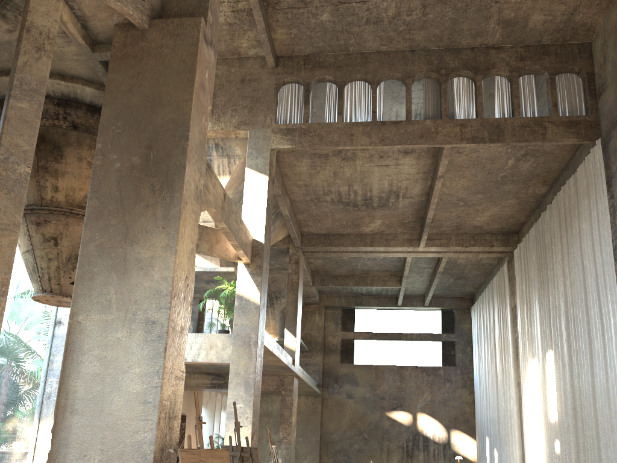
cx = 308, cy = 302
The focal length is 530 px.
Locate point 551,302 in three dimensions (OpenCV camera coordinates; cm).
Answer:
(706, -1, 1538)

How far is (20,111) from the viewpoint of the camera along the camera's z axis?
5411 millimetres

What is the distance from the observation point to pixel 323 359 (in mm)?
28907

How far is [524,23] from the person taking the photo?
1276 centimetres

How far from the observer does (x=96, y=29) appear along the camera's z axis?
653cm

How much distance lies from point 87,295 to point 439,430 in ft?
80.5

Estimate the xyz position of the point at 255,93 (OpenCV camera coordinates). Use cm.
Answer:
(-139, -554, 1399)

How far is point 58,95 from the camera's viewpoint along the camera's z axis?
302 inches

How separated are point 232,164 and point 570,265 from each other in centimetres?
937

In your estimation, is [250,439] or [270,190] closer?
[250,439]

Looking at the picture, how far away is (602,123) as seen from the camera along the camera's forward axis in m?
12.5

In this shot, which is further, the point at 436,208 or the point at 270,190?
the point at 436,208

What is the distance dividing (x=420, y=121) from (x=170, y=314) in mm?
10025

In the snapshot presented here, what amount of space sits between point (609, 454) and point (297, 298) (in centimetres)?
1155

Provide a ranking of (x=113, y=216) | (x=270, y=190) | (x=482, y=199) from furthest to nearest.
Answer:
1. (x=482, y=199)
2. (x=270, y=190)
3. (x=113, y=216)

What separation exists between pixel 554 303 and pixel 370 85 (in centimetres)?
801

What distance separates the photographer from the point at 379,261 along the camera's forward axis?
2344 centimetres

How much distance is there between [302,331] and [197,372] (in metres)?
10.2

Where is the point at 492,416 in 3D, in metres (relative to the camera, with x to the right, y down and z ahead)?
(7.88, 4.84, 22.66)

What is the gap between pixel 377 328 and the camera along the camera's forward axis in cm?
5810

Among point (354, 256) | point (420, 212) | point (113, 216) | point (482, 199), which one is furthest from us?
point (354, 256)

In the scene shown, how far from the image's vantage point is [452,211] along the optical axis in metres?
18.1

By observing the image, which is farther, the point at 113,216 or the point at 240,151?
the point at 240,151
